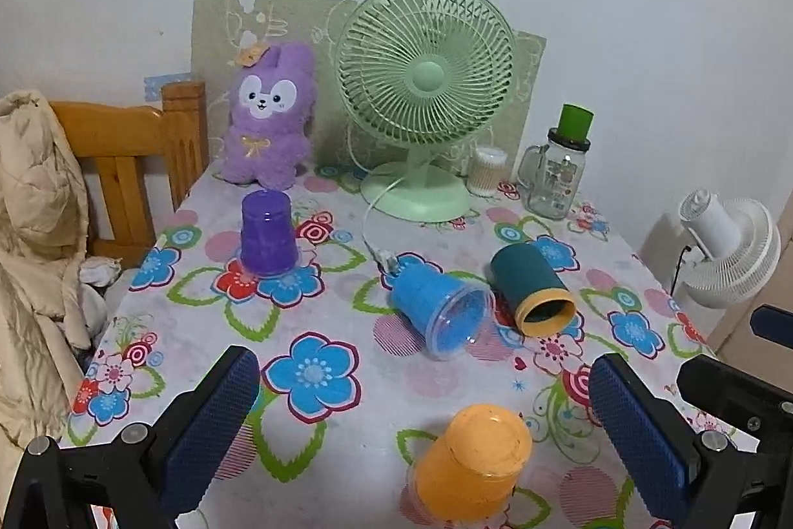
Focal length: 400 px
Input: Work out which of the white fan and the blue cup at (447,308) is closer to the camera.
Output: the blue cup
Input: Does the blue cup at (447,308) surpass 5in in width? (Y/N)
Output: N
Input: Give me the longest visible dimension of the blue cup at (447,308). Use inches.
Output: 3.6in
Input: Which is closer: the purple cup at (267,232), the purple plush toy?
Output: the purple cup
